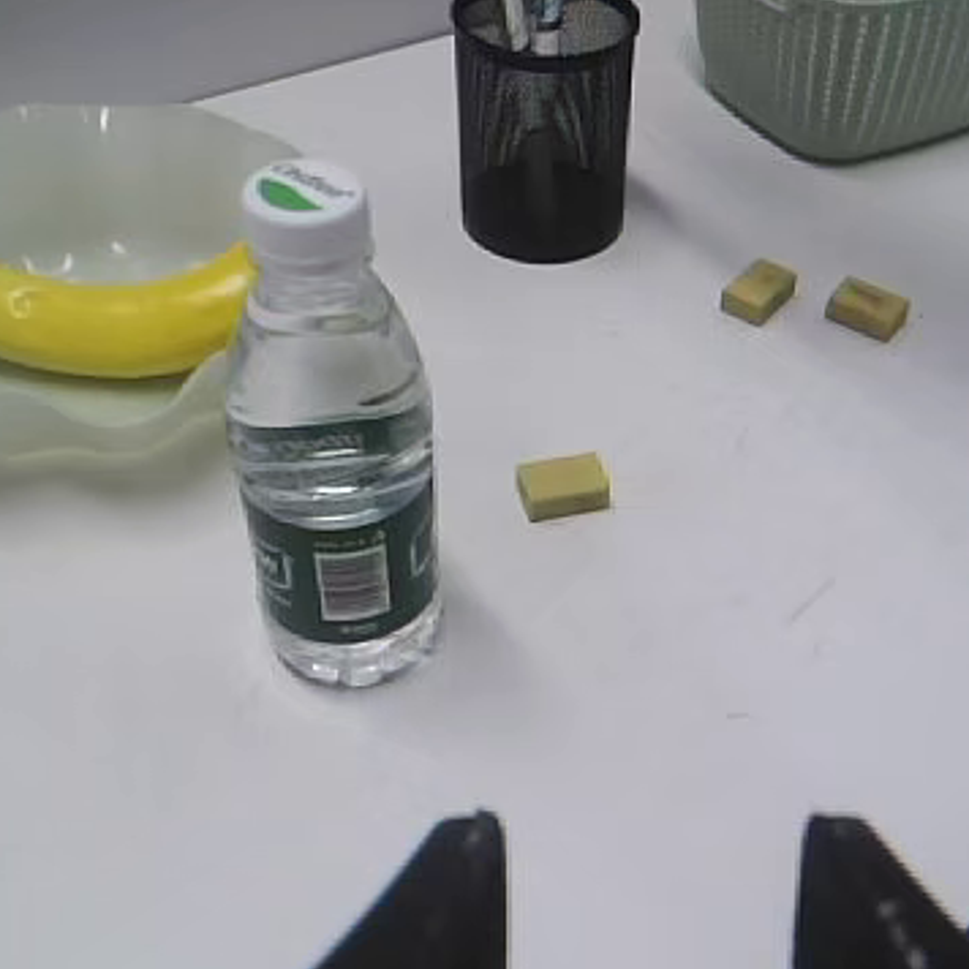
- Ignoring the half of the frame that the bottle at (333, 453) is missing from, which half remains to look at, right or left?
- left
- Sorting detections by x descending, would the plate at (6, 406) come after or before an object sitting exactly at the image centre?
- after
